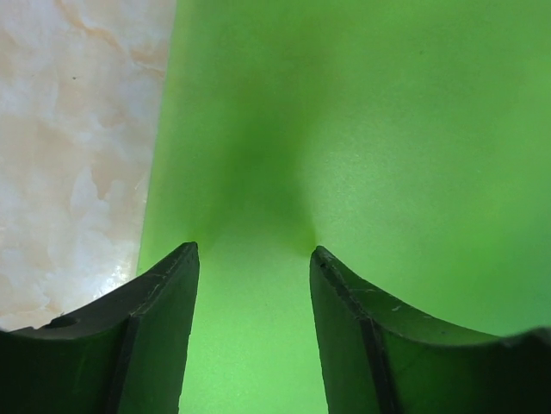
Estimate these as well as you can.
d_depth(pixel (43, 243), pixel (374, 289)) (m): 0.052
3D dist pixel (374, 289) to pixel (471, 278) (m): 0.116
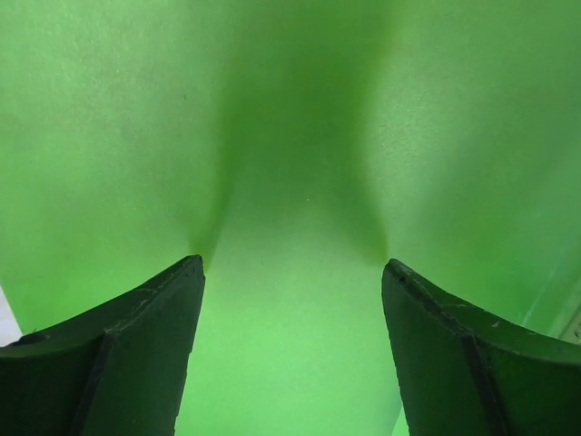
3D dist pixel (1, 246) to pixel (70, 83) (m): 0.074
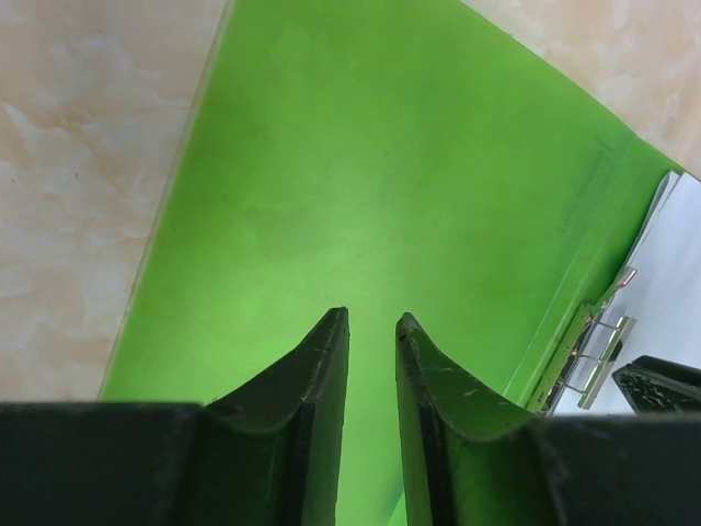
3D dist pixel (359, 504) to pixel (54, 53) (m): 0.285
